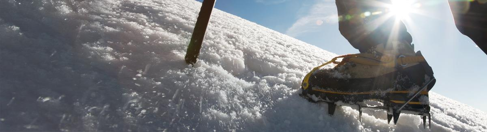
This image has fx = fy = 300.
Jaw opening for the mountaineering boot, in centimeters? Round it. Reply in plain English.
Roughly 12 cm.
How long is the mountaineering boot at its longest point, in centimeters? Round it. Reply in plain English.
Roughly 31 cm.
